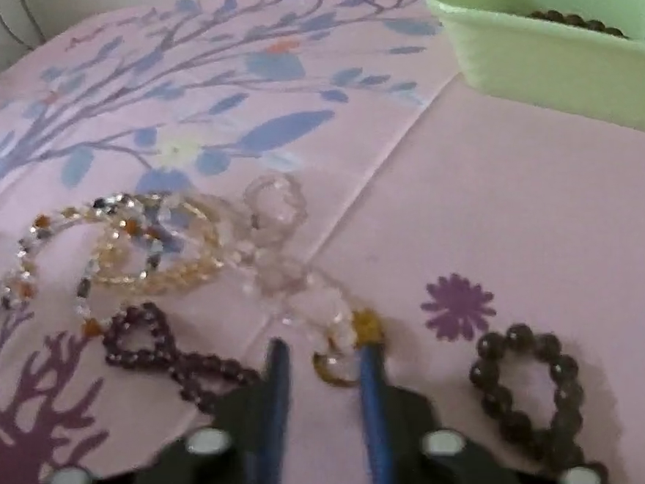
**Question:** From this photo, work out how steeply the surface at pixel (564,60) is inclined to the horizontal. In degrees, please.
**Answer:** 77°

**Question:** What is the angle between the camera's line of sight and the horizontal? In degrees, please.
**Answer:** 47°

